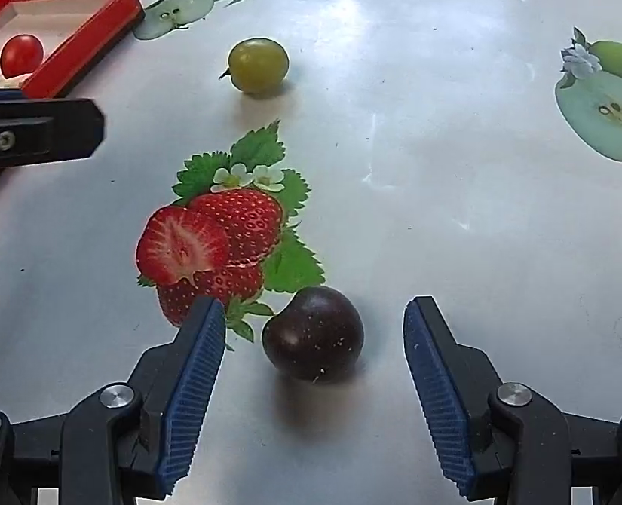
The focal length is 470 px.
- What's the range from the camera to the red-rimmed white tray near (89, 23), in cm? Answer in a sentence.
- It's about 22.5 cm away.
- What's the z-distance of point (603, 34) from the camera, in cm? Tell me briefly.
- Maybe 19.5 cm.
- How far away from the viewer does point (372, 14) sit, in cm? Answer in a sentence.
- Its depth is about 22.7 cm.
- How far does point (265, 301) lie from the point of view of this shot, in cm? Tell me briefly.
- 15.6 cm, roughly.
